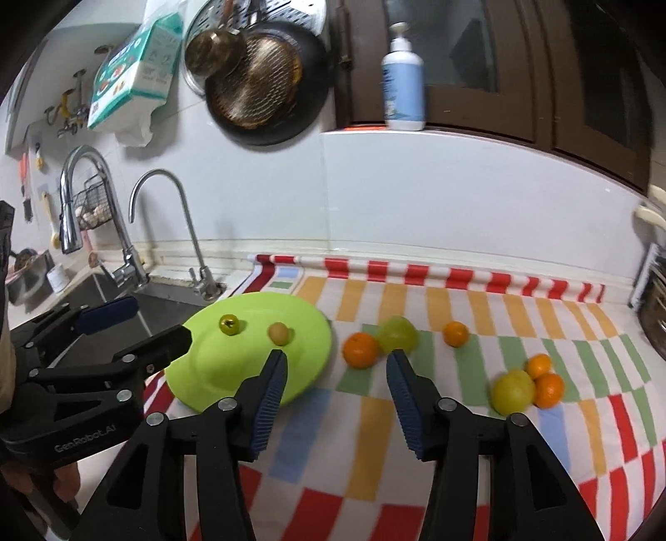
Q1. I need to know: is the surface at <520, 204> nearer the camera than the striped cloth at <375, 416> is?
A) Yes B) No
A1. B

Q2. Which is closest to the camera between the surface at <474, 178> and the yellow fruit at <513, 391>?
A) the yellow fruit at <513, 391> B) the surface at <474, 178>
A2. A

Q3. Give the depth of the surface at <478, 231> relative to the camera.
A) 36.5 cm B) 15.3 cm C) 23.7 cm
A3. A

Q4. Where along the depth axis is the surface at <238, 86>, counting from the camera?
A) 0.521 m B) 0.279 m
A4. B

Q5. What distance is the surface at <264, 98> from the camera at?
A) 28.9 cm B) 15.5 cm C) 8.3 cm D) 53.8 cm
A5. A

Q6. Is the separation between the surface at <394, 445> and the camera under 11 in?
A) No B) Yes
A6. B

